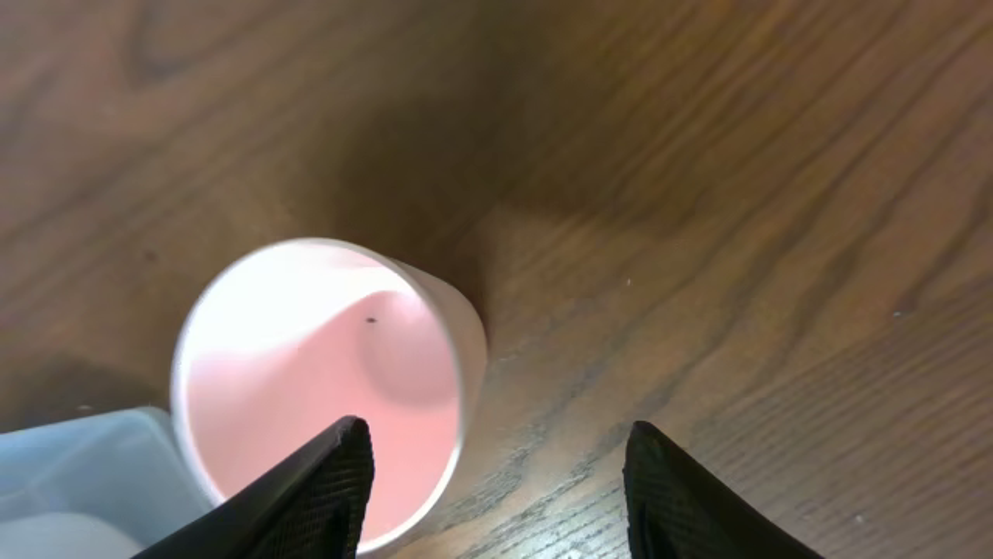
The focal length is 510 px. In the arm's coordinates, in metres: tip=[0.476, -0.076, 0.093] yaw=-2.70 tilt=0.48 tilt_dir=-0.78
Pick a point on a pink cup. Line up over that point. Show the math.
Pink cup: at (329, 334)
Where the gripper would land: (538, 372)
Error right in the image: about -0.078 m
Error up in the image: about 0.015 m
Image right, in the arm's axes = (cos(yaw), sin(yaw)) = (cos(-2.70), sin(-2.70)) = (-0.904, -0.427)
Image up, in the arm's axes = (-sin(yaw), cos(yaw)) = (0.427, -0.904)
Move = error right * image right + error up * image up = -0.078 * (-0.904, -0.427) + 0.015 * (0.427, -0.904) = (0.077, 0.020) m
Goal = tip + move = (0.476, -0.076) + (0.077, 0.020) = (0.553, -0.056) m
Distance to move = sqrt(0.077^2 + 0.020^2) = 0.080 m
Already lined up (within 0.02 m)? 0.080 >= 0.02, so no
